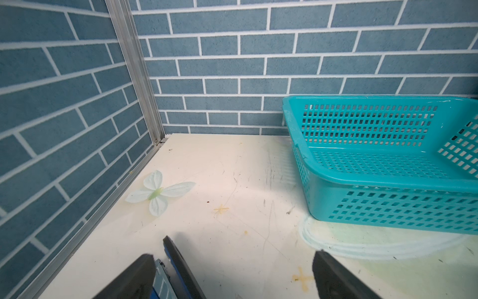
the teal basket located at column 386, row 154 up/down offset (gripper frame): 6.6 centimeters down
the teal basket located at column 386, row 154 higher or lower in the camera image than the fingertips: higher
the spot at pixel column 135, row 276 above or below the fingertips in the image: below
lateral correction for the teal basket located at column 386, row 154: right
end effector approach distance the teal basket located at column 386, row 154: 27.0 centimeters
